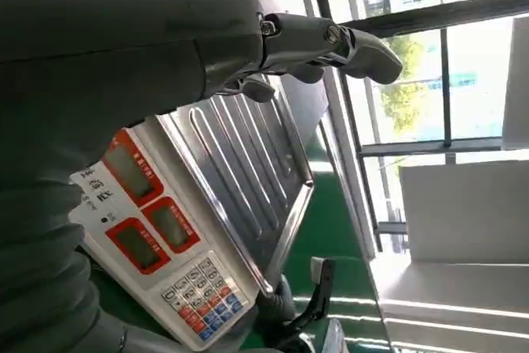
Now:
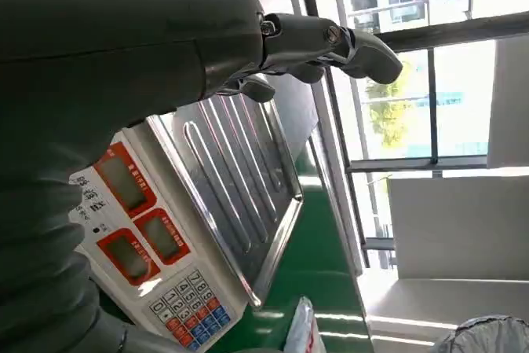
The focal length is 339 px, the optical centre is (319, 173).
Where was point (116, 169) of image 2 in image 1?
[121, 158]
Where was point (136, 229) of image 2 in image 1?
[145, 218]
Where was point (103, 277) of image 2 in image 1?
[113, 265]
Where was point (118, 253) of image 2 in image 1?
[127, 242]
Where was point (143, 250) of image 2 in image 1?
[152, 239]
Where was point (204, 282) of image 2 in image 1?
[215, 270]
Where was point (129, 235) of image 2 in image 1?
[138, 224]
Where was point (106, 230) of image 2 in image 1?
[114, 220]
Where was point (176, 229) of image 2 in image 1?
[185, 218]
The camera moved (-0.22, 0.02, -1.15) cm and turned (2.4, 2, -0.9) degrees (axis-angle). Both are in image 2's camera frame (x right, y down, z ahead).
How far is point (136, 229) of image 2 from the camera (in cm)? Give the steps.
Same point in image 1: (145, 218)
Lens distortion: small
Corrected for the turn = (145, 218) rotated by (-2.4, -2, 0.9) degrees = (128, 231)
Disparity in x = 128 − 136 = -8 px, too small to triangulate
Depth by eye ≈ 35.9 cm
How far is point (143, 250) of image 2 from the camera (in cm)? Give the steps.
Same point in image 1: (152, 239)
Lens distortion: small
Corrected for the turn = (152, 239) rotated by (-2.4, -2, 0.9) degrees = (134, 252)
Disparity in x = 134 − 143 = -9 px, too small to triangulate
Depth by eye ≈ 36.9 cm
